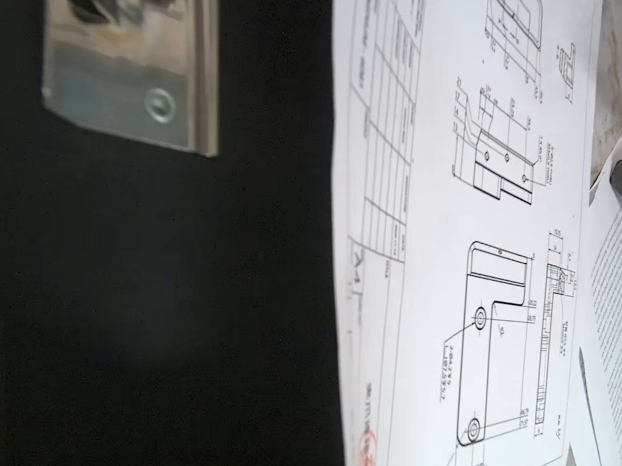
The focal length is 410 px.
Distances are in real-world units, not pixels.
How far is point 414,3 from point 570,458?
0.221m

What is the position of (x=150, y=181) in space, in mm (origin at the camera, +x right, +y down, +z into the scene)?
(-27, -7, 77)

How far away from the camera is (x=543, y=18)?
183 millimetres

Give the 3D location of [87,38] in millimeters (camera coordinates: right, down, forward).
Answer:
(-33, -27, 73)

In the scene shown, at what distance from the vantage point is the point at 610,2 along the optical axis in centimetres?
25.3

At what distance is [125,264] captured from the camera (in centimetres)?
7.3

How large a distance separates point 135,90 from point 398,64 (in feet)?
0.223

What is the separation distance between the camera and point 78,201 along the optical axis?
0.070 metres

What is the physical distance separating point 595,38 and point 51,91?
0.267 m

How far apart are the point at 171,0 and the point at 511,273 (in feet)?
0.454

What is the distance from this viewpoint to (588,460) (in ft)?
0.704

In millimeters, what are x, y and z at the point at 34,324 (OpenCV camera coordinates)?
(-40, 13, 65)

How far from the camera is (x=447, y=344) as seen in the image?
0.419 ft

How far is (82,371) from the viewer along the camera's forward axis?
0.068 meters

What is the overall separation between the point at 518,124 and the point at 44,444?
174 mm

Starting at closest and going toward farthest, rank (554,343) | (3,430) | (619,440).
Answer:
1. (3,430)
2. (554,343)
3. (619,440)

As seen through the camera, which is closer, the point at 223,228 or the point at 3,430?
the point at 3,430

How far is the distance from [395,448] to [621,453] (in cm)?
26.7

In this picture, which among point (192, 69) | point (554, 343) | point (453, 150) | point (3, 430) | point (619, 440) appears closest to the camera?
point (3, 430)

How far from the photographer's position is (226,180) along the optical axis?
85mm

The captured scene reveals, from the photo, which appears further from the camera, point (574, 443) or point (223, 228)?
point (574, 443)

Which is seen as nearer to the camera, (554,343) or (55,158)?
(55,158)

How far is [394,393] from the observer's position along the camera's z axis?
0.363ft
